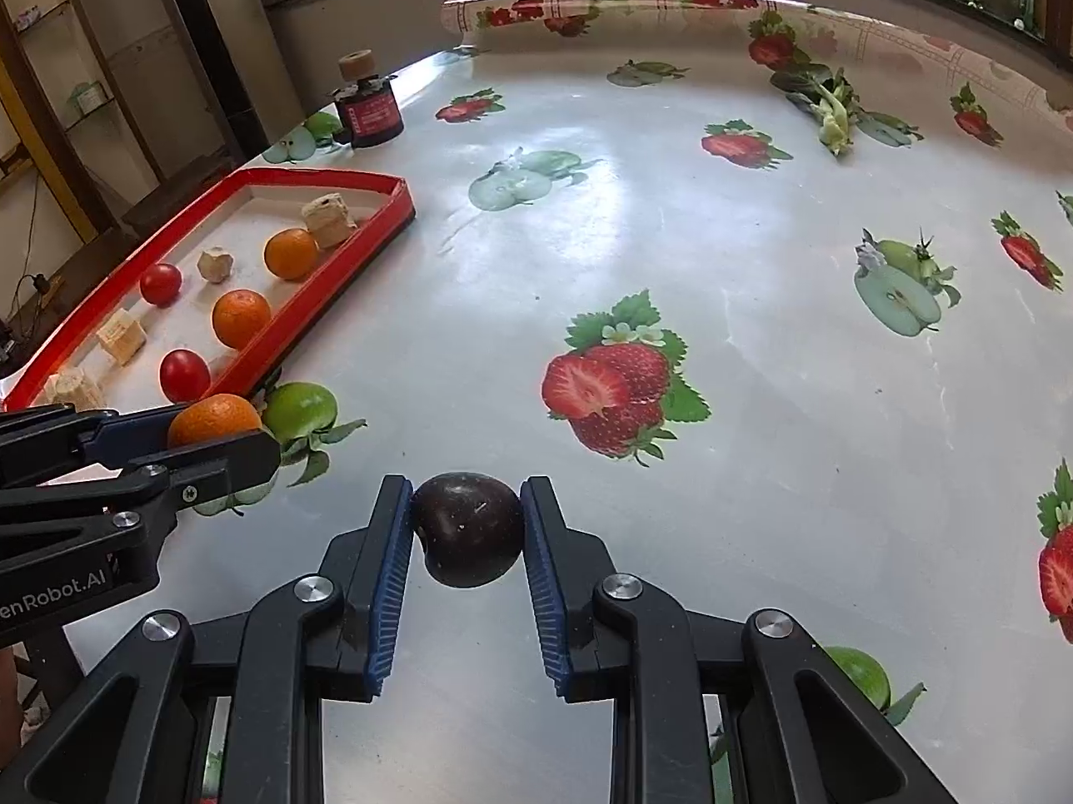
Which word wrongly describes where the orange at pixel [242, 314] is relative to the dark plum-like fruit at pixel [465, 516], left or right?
right

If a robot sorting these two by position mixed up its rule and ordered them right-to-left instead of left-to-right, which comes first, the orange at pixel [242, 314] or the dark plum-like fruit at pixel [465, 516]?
the dark plum-like fruit

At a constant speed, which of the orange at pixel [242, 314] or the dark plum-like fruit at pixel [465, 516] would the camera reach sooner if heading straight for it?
the dark plum-like fruit

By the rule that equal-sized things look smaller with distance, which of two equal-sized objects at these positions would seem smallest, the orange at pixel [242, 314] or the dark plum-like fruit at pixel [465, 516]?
the orange

